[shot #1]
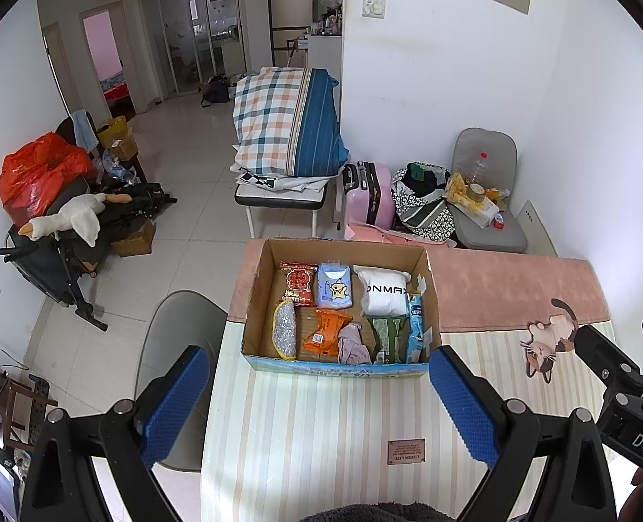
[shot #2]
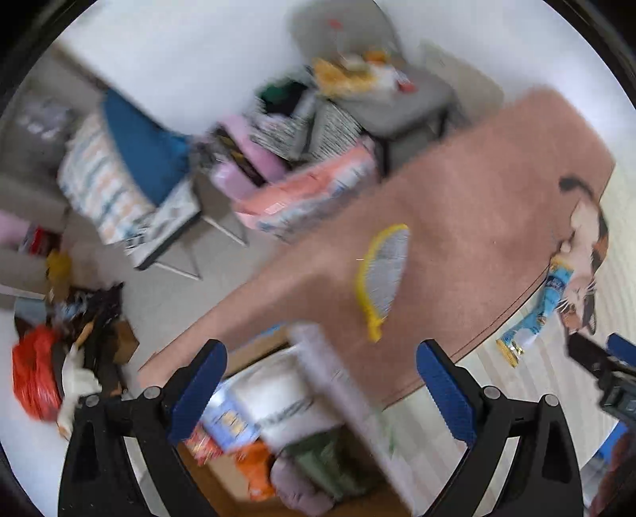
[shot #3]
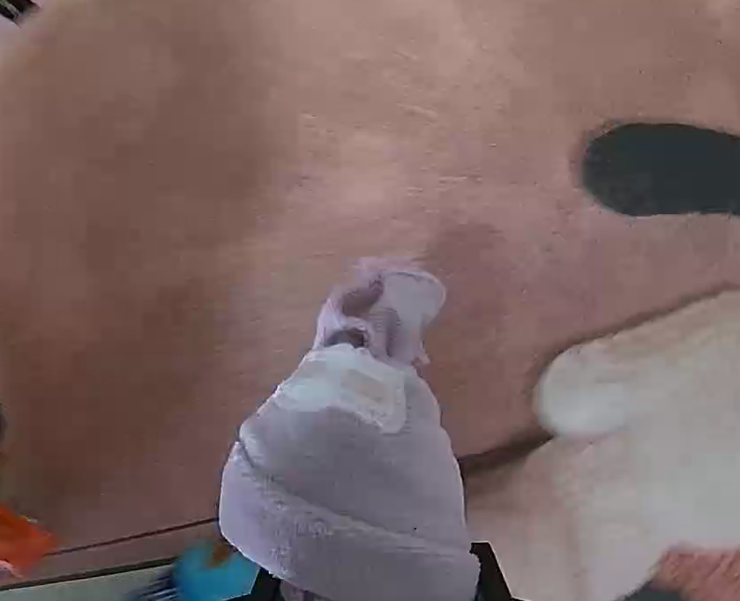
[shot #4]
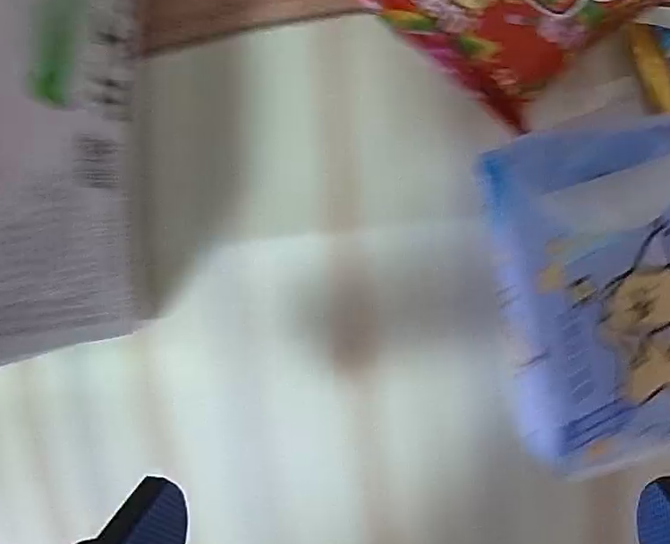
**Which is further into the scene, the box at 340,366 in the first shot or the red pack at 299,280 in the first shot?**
The red pack lies farther out.

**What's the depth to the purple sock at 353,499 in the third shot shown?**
9 centimetres, roughly.

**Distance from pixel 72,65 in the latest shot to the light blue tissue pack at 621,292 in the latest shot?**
Straight line: 17 centimetres.

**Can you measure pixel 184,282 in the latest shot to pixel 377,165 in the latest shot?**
Looks like 7 centimetres.

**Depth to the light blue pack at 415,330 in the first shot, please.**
That's 51 centimetres.

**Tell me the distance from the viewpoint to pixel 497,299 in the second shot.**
I'd say 25 centimetres.

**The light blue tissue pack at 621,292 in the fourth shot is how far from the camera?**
Somewhere near 14 centimetres.

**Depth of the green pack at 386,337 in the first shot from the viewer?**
The depth is 49 centimetres.

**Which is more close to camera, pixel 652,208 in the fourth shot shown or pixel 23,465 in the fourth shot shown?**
Closer: pixel 652,208 in the fourth shot shown

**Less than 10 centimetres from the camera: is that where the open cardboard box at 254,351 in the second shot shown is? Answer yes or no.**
no

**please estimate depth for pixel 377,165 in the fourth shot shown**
I'd estimate 16 centimetres.

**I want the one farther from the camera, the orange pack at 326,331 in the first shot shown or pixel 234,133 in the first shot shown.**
That would be pixel 234,133 in the first shot shown.

